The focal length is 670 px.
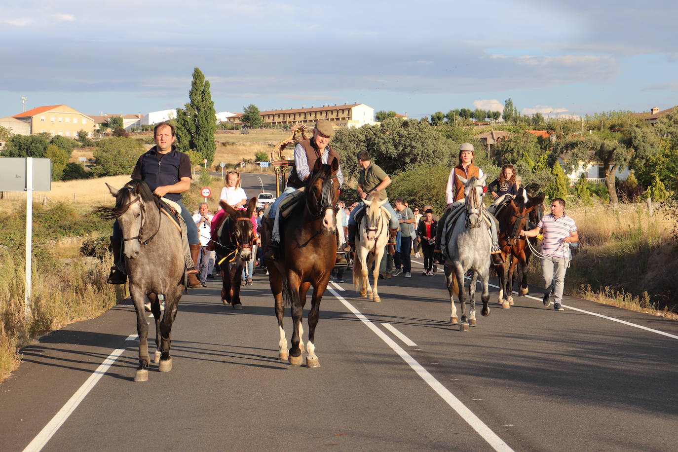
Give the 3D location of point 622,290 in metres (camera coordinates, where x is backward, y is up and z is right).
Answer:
(-16.20, -1.56, 6.87)

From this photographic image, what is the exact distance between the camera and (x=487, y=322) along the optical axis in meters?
11.6

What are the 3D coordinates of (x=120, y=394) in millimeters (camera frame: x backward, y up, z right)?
(-7016, -1769, -2292)

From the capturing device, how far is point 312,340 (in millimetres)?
8328

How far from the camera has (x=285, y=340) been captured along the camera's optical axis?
872 cm

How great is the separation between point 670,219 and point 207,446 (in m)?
18.5

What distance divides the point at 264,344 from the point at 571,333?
4.76 m

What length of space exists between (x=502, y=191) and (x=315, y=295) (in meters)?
7.84

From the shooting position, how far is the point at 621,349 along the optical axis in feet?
30.0

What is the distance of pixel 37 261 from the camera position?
22438 millimetres

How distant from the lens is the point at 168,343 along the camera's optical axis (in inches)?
320

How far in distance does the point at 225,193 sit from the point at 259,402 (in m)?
8.34

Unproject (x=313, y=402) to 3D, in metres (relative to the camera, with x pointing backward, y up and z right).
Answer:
(-6.58, -1.74, -0.25)

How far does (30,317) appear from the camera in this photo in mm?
11977

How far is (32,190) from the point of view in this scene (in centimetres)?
1273

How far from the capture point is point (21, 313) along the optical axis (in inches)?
481

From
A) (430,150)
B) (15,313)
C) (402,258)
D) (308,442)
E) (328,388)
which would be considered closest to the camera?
(308,442)

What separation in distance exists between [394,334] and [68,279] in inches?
451

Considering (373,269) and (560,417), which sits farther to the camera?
(373,269)

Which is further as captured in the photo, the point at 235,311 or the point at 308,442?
the point at 235,311

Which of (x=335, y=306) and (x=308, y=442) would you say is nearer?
(x=308, y=442)

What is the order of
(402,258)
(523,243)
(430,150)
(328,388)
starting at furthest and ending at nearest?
(430,150)
(402,258)
(523,243)
(328,388)

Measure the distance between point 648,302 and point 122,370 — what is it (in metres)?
10.6
